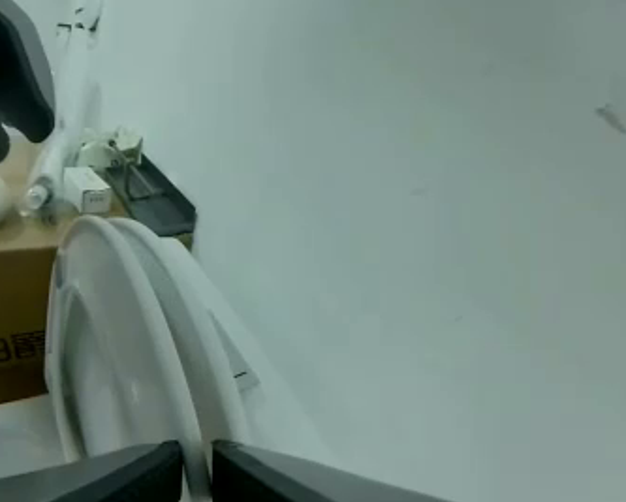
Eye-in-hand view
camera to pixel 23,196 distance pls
about 31.4 cm
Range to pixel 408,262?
about 30.3 cm
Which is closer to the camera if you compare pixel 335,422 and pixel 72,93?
pixel 335,422
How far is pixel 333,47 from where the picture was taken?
about 33.4 cm
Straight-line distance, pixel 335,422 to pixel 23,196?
about 61.2 cm
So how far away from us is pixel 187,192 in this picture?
about 52.6 cm
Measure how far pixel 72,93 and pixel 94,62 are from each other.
about 19.8 cm
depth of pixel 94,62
about 93.2 cm
